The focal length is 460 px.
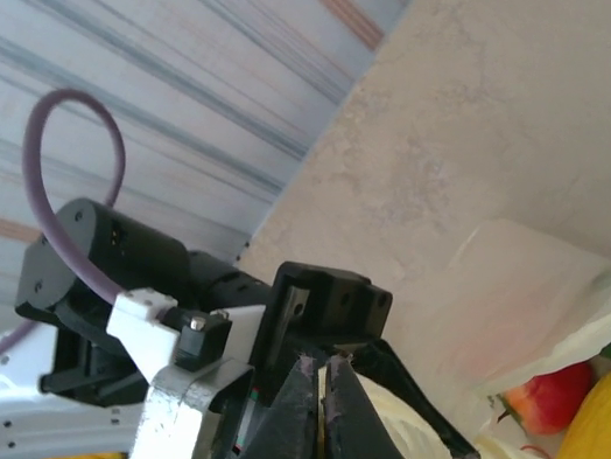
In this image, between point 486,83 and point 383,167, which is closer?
point 486,83

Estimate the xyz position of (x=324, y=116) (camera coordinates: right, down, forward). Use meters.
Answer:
(0.034, -0.195, 0.789)

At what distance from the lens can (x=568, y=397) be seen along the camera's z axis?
0.352 meters

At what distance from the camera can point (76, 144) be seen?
2.069 ft

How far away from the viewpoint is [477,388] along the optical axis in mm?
438

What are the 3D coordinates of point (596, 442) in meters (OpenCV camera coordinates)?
(0.207, 0.151, 0.318)

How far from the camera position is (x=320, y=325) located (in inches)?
8.80

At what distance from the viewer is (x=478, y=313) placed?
45.9 cm

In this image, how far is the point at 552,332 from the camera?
1.333ft

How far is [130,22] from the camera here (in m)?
0.582

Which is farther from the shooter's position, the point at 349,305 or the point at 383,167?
the point at 383,167

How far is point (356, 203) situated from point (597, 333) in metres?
0.345

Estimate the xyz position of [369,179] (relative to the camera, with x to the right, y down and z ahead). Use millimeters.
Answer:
(86, -68, 620)

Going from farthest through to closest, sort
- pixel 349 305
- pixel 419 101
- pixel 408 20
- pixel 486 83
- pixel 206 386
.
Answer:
1. pixel 408 20
2. pixel 419 101
3. pixel 486 83
4. pixel 349 305
5. pixel 206 386

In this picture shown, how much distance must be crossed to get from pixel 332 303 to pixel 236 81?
539 millimetres

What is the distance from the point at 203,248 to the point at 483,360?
0.525 metres

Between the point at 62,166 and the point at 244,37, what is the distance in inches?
12.22

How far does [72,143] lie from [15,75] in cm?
10.4

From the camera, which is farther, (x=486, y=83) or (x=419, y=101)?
(x=419, y=101)

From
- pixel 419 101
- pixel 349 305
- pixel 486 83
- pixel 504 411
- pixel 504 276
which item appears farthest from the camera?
pixel 419 101

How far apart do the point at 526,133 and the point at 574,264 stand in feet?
0.496

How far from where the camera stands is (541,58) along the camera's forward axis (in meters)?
0.494

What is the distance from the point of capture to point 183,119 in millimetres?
681
